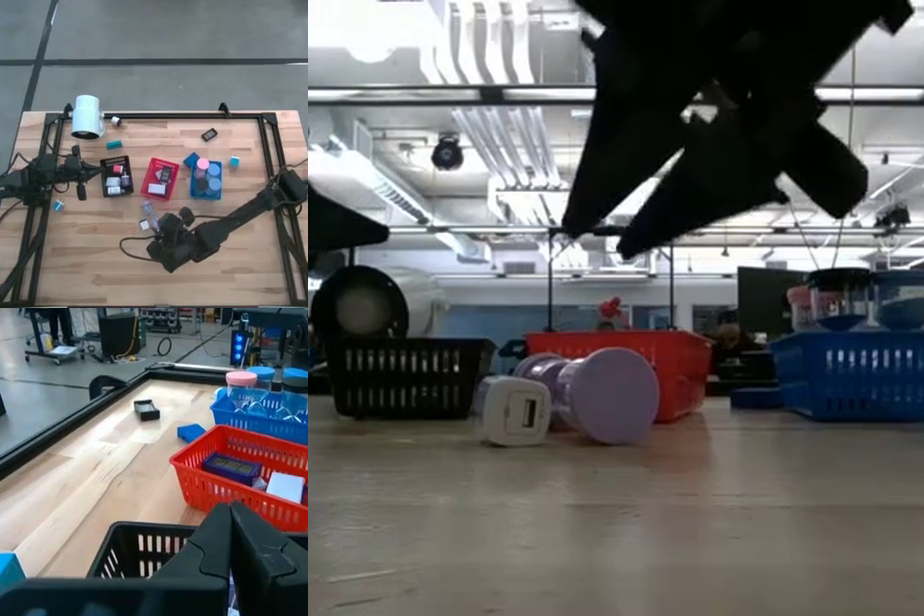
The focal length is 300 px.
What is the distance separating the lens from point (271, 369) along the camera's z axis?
0.431 meters

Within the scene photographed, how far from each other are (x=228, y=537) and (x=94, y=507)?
28.0 centimetres

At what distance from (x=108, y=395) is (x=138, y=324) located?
4.340 m

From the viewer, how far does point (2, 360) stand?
446.0 cm

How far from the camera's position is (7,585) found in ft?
0.777

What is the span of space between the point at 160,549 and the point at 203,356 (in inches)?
175.93

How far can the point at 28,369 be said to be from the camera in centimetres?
409.1

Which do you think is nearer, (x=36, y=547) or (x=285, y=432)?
(x=36, y=547)

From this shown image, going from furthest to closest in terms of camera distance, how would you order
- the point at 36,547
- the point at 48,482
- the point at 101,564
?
the point at 48,482, the point at 36,547, the point at 101,564

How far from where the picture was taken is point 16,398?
3190 millimetres

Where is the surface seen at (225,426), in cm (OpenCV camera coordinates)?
(8.9, -4.3, 36.7)

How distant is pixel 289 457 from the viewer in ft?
1.082

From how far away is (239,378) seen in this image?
0.401 meters

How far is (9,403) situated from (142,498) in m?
3.080

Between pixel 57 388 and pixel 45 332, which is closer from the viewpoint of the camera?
pixel 57 388

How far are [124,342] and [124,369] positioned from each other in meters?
0.718

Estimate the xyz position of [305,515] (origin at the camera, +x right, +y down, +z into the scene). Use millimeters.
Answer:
(125, 45, 233)

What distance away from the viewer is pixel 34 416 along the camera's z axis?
109.53 inches

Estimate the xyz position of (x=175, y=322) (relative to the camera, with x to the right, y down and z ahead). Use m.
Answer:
(0.391, -2.518, 5.435)

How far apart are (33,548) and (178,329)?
18.955 feet

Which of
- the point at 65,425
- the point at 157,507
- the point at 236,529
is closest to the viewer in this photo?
the point at 236,529

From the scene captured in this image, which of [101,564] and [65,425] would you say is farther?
[65,425]

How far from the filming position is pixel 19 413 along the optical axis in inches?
111.56
